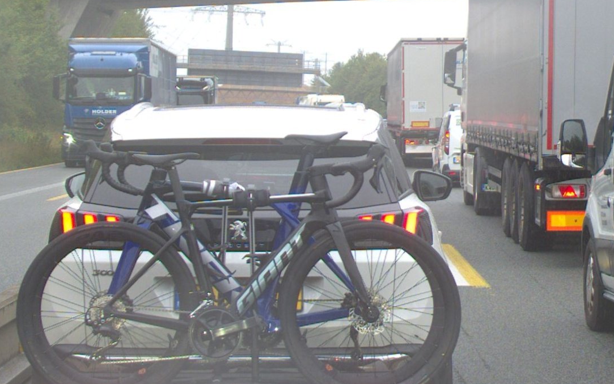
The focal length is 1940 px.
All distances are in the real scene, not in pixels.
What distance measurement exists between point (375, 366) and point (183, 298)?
32.2 inches

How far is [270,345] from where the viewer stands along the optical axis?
7.20 meters

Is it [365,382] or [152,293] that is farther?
[152,293]

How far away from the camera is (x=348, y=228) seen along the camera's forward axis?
7.24 metres

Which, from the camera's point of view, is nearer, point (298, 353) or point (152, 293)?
point (298, 353)

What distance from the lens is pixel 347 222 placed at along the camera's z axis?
7217 mm

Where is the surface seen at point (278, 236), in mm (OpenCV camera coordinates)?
(-109, 169, 7449)

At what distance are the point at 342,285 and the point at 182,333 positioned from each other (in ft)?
2.14

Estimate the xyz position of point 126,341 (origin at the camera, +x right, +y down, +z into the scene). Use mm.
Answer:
(-658, 543, 7139)

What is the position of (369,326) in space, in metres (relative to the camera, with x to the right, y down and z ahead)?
(0.24, 0.50, 7.30)

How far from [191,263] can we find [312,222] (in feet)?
1.66

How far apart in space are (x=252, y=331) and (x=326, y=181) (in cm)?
61

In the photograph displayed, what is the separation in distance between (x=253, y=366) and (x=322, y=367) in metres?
0.25

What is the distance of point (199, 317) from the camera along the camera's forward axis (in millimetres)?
7157

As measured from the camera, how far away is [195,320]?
7431mm

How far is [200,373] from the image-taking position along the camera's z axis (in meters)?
7.19

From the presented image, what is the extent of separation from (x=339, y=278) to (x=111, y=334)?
867 millimetres

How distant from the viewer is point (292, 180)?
7.21m

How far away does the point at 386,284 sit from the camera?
25.4ft

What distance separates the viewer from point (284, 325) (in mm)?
7190
